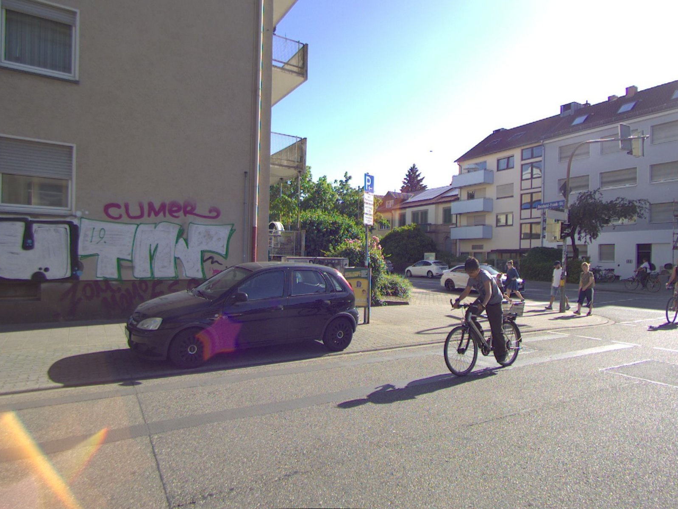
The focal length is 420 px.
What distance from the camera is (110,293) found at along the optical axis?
359 inches

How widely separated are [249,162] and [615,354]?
8.74m

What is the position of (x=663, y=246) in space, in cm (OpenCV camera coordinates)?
(2371, -55, 3152)

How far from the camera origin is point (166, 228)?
31.7 feet

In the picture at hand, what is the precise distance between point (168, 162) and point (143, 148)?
0.58 m

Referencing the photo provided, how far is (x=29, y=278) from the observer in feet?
27.4

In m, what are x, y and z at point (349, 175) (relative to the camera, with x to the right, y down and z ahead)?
(1.16, -8.68, 48.17)

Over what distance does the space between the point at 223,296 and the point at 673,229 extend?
35661 mm

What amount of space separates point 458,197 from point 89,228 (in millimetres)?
41416

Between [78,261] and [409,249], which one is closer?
[78,261]

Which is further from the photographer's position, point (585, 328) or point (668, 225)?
point (668, 225)

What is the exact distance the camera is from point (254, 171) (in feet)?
35.5

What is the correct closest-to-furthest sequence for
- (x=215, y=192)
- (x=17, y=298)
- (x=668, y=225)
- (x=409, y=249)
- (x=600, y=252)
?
1. (x=17, y=298)
2. (x=215, y=192)
3. (x=668, y=225)
4. (x=600, y=252)
5. (x=409, y=249)

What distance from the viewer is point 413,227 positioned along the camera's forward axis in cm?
4552

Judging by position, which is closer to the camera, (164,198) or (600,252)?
(164,198)

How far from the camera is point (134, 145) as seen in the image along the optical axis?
934 centimetres

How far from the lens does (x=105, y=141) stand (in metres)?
8.99

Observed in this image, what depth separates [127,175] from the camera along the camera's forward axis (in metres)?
9.21

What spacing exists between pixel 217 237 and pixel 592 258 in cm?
3466

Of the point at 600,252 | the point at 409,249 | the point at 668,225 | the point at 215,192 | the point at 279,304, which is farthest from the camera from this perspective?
the point at 409,249

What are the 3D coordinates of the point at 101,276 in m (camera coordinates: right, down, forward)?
(-5.25, 0.47, 8.99)

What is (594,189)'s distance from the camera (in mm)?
35298

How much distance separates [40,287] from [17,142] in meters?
2.86
